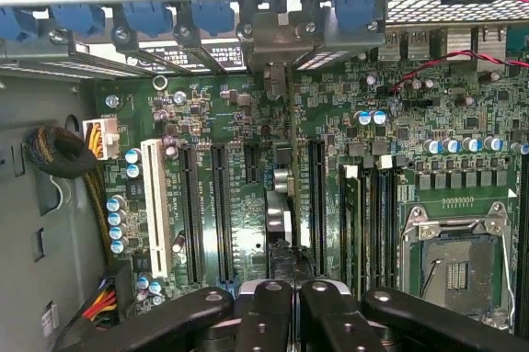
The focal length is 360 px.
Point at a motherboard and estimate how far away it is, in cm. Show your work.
Position in the image: (399, 183)
Edge pixels: (104, 163), (522, 182)
Apparent size = sqrt((522 - 104)^2 + (182 - 163)^2) = 418 px
True size: about 27.6 cm
Distance = focal length * true size / apparent size = 360 * 27.6 / 418 = 23.8 cm
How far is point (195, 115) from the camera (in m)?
0.227
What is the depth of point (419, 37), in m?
0.211
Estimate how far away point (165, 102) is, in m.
0.225
